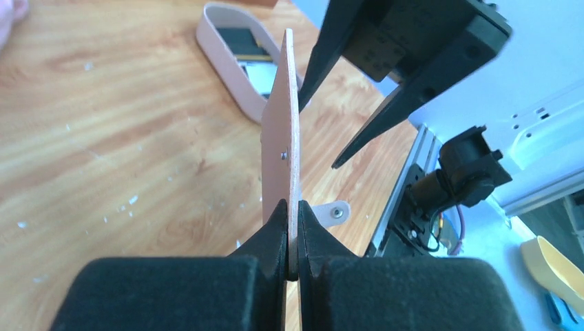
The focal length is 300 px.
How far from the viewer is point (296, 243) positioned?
0.309ft

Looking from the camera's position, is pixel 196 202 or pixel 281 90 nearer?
pixel 281 90

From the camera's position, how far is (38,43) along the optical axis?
0.277 m

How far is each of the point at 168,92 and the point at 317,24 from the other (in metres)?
0.495

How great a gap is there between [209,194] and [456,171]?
12.88 inches

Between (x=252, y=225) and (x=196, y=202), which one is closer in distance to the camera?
(x=196, y=202)

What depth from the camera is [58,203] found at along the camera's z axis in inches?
8.53

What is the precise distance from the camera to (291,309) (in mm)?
101

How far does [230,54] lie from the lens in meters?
0.364

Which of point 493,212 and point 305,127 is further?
point 493,212

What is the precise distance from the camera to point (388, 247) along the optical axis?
0.404m

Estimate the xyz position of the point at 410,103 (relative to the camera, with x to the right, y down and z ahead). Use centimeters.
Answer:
(7.1, -4.1, 18.6)

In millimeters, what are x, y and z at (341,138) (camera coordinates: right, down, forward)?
(73, -48, 486)

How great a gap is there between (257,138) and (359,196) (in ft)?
0.549

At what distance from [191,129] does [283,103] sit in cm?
22.5

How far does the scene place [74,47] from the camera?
0.296 metres

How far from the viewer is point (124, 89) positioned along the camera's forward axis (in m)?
0.303

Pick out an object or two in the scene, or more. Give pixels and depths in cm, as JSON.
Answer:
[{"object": "oval tray", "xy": [224, 52], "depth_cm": 36.9}]
